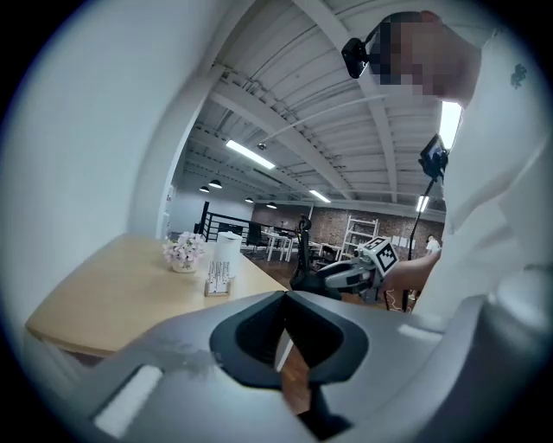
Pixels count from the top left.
How far from the camera would you say the spot at pixel <334, 145> is?
A) 2.4 meters
B) 0.4 meters
C) 1.3 meters
D) 0.7 meters
Answer: A
Camera distance of the spot at pixel <186, 241>?
A) 0.5 meters
B) 1.1 meters
Answer: A
How far is the spot at pixel <311, 163> from where the picture was taken?
A) 4.8 meters
B) 2.7 meters
C) 8.4 meters
D) 1.5 meters
Answer: B
Depth of the spot at pixel <290, 128> from the viewer?
A) 2.1 meters
B) 1.4 meters
C) 0.9 meters
Answer: A
What depth does the camera see the spot at pixel <311, 174> at?
A) 5.3 meters
B) 3.8 meters
Answer: B
What depth does the camera see the spot at pixel <204, 220> at?
A) 3.2 meters
B) 1.8 meters
Answer: A
Between the spot at pixel <204, 220> and the spot at pixel <311, 174>, what's the distance?
A) 8.6 meters
B) 3.3 meters
C) 5.4 meters
D) 13.8 meters
Answer: B
